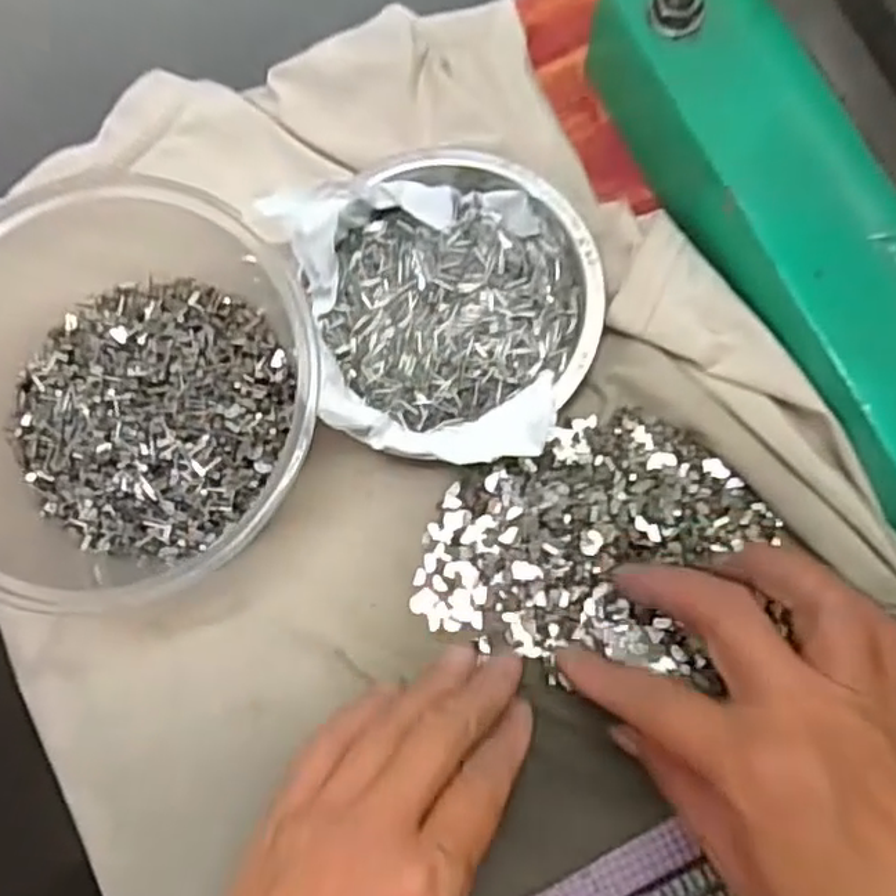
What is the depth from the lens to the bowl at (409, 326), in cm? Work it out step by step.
Edges: (258, 213), (580, 216)
Actual span parallel to the image plane: about 12.5 cm
Span in the image = sqrt((580 - 258)^2 + (216 - 213)^2) = 322 px
Focal length: about 830 px
Distance from the camera = focal length * actual span / span in the image = 830 * 12.5 / 322 = 32.2 cm
